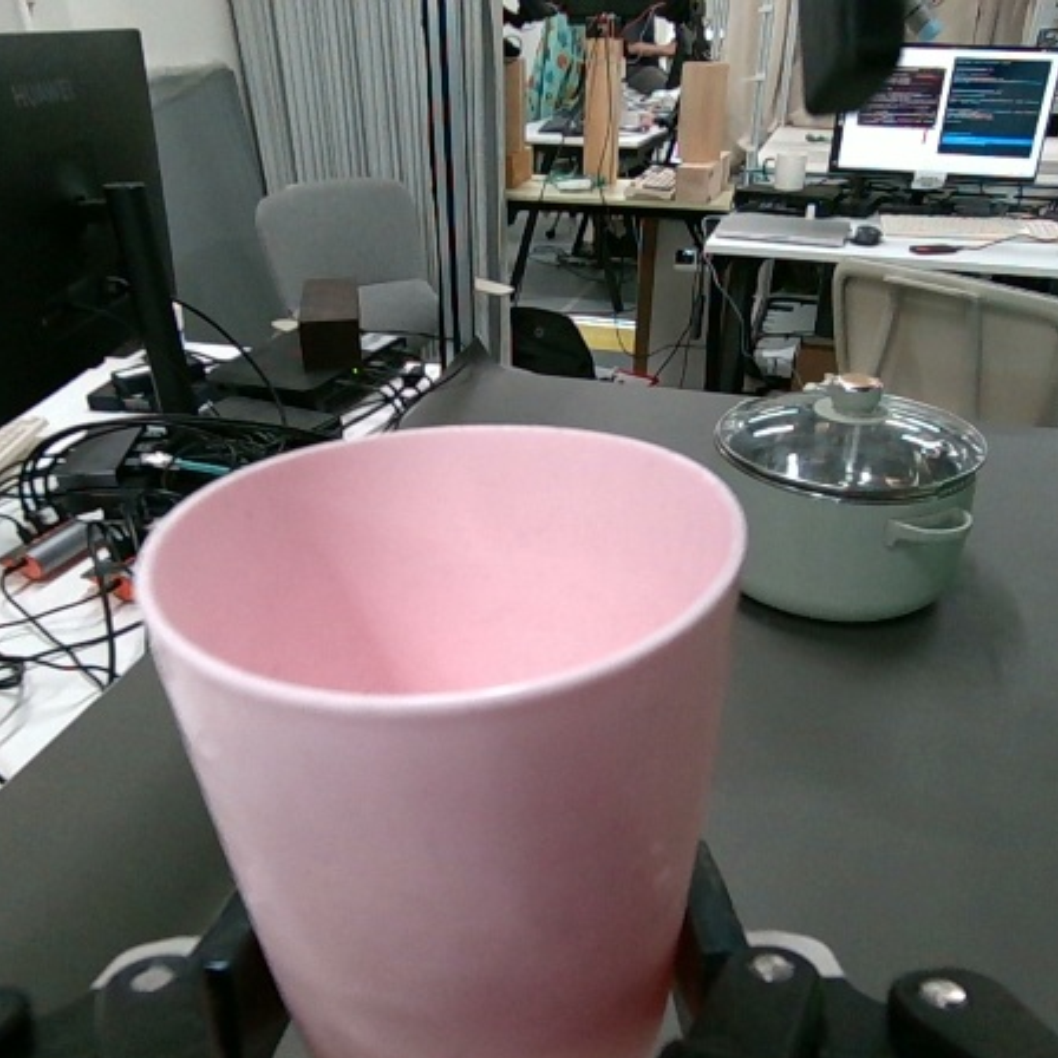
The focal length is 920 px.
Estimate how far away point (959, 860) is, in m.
0.599
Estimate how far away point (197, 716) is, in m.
0.086
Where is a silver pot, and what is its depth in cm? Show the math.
Position in the image: (853, 478)
Endpoints: (840, 379), (881, 617)
Apparent span = sqrt((881 - 840)**2 + (617 - 379)**2) = 242 px
Real span ~ 21.1 cm
Distance from the camera = focal length * real span / apparent span = 920 * 21.1 / 242 = 80.2 cm
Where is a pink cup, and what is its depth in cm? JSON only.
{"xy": [442, 643], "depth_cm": 14.3}
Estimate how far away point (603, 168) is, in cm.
271.0
